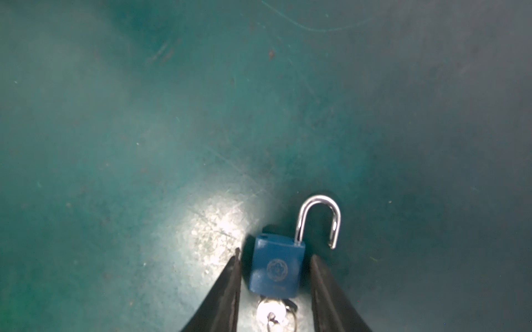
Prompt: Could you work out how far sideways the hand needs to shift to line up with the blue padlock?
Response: 0.3 centimetres right

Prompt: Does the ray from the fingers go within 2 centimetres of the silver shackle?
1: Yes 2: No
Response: 2

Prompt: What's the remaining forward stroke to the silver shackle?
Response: 1.6 centimetres

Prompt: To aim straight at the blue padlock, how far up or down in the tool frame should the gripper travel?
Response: 1.0 centimetres up

